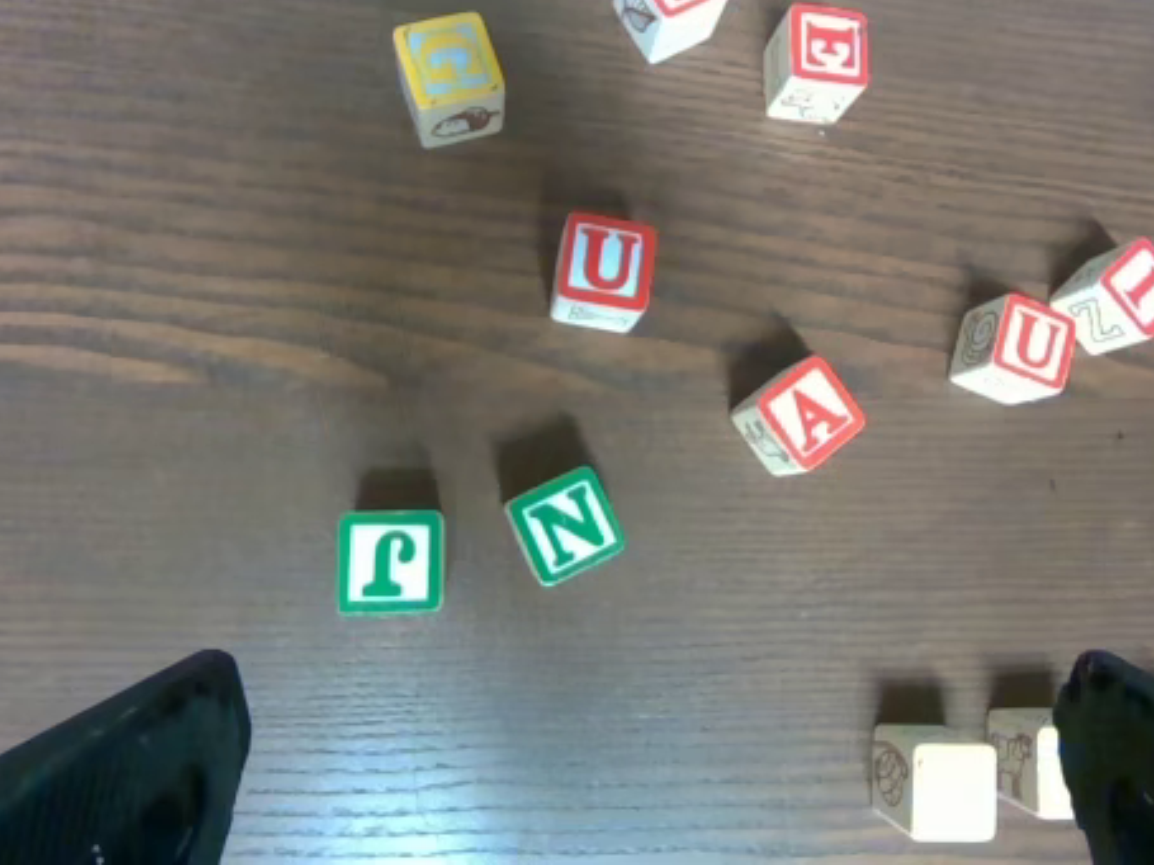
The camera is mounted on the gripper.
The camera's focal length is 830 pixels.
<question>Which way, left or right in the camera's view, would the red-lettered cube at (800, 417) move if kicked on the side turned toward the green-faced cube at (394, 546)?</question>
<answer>right</answer>
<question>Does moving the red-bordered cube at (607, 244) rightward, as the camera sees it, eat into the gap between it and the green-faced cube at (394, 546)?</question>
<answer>no</answer>
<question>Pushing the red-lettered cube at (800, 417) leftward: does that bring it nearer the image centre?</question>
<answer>yes</answer>
